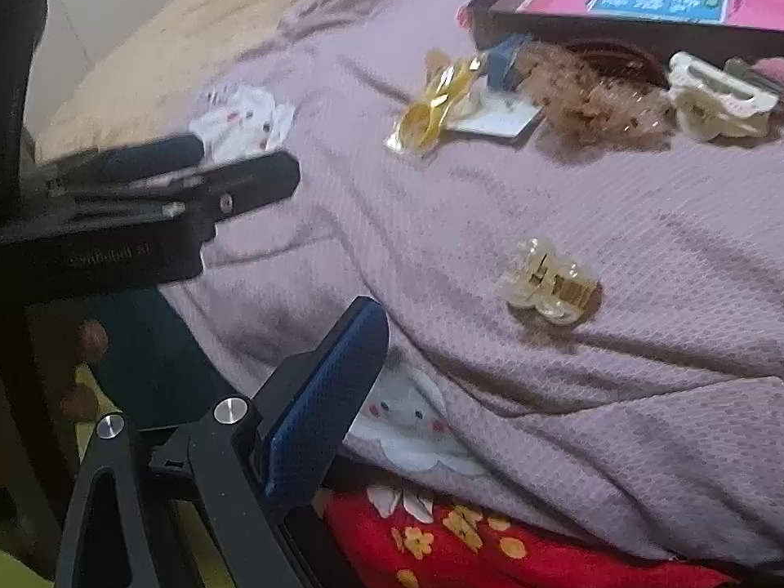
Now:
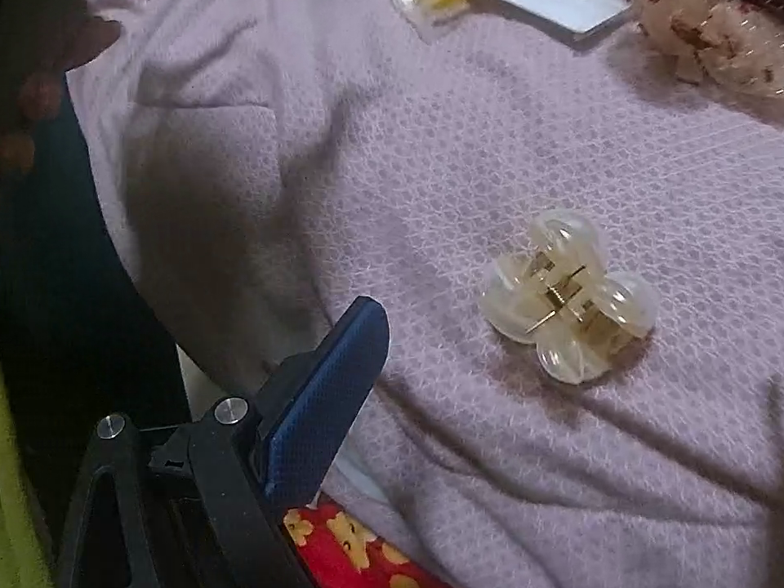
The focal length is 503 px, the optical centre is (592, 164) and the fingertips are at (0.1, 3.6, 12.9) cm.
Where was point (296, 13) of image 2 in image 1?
[325, 173]
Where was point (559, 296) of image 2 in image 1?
[539, 275]
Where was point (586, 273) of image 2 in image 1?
[549, 257]
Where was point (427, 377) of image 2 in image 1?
[483, 352]
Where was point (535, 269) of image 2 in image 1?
[524, 270]
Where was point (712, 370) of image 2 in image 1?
[642, 297]
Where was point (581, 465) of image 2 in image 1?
[583, 372]
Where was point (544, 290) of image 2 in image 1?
[530, 276]
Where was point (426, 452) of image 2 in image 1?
[496, 410]
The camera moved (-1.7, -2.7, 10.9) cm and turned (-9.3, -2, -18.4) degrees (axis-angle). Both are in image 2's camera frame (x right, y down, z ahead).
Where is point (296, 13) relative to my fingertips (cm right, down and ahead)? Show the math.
In image 1: (325, 173)
Lens distortion: too large to triangulate
Depth ≈ 20.4 cm
Right of the camera ≈ -14.3 cm
Down from the camera ≈ -7.3 cm
Offset = (right, down, depth) - fingertips = (-14.3, -7.3, 20.4) - (0.1, 3.6, 12.9) = (-14.4, -10.9, 7.5) cm
Would the fingertips close on that exact spot? no
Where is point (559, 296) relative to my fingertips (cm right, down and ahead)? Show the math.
In image 1: (539, 275)
Lens distortion: small
Without the rotation = (539, 275) rotated by (9.3, 2, 18.4) degrees = (539, 174)
Shift in y = 174 - 296 = -122 px
Pixels from centre = 174 - 164 = 10 px
Depth = (focal length * move down - pixels from centre * move ahead) / shift = (503 * (-2.7) - 10 * 10.9) / (-122) = (-1358.1 - 109) / (-122) = -1467.1 / (-122) = 12.0 cm
Right of the camera = (x - centre x) * depth / focal length = (559 - 592) * 12.0 / 503 = -0.8 cm
Down from the camera = (y - centre y) * depth / focal length = (296 - 164) * 12.0 / 503 = 3.1 cm
Offset = (right, down, depth) - fingertips = (-0.8, 3.1, 12.0) - (0.1, 3.6, 12.9) = (-0.9, -0.5, -0.9) cm
Would the fingertips close on that exact spot? yes
